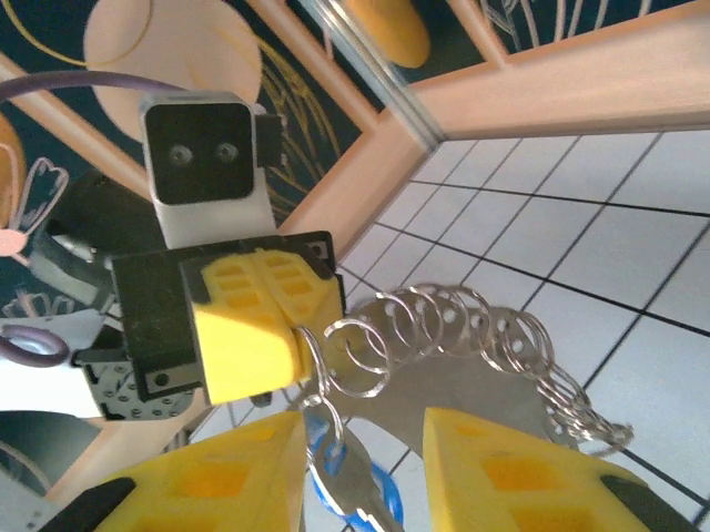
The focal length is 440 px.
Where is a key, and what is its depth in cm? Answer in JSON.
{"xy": [351, 492], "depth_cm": 12.5}
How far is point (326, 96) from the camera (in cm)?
76.9
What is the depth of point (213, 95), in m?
0.18
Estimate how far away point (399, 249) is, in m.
0.67
